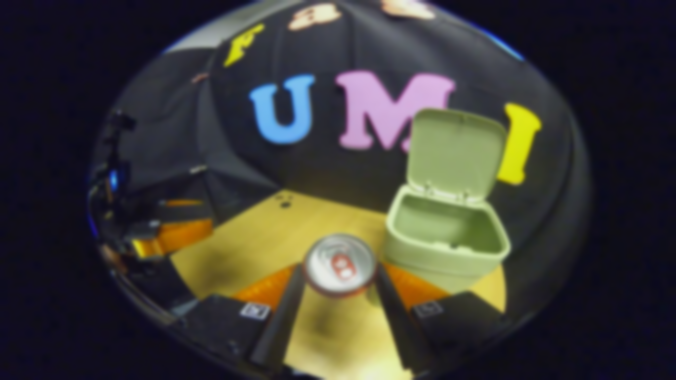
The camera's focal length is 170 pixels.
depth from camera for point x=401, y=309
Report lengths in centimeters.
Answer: That's 6.8 centimetres.
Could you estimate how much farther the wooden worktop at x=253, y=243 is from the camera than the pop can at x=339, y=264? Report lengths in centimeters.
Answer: About 42.8 centimetres.
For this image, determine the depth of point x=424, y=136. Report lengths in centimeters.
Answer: Depth: 27.2 centimetres.
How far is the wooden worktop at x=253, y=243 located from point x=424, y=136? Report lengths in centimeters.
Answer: That's roughly 63.5 centimetres.
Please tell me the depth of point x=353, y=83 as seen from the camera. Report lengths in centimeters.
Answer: Close to 40.3 centimetres.
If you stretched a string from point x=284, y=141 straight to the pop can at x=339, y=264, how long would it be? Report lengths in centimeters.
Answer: roughly 62.3 centimetres
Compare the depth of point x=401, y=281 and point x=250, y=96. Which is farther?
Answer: Point x=250, y=96.
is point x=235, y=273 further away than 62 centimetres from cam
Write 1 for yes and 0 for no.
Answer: 0
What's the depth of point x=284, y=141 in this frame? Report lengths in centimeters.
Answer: Looks like 61.9 centimetres.
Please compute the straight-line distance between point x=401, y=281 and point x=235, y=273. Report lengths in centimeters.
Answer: It comes to 51.3 centimetres.
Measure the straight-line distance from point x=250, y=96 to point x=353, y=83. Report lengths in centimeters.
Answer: It's about 43.0 centimetres.
